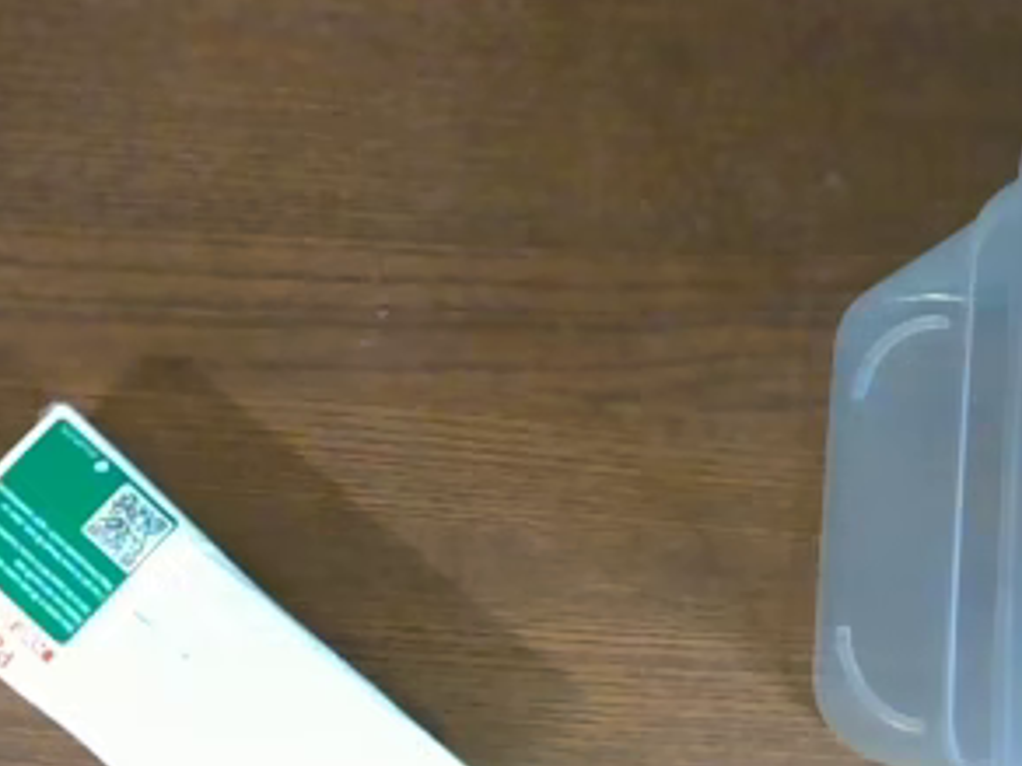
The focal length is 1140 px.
Q: the green label how wide
Give it in inches. Number only.
A: 1.3
Q: In this picture, how far from the camera is the green label? Give it in inches. Number only.
A: 9.0
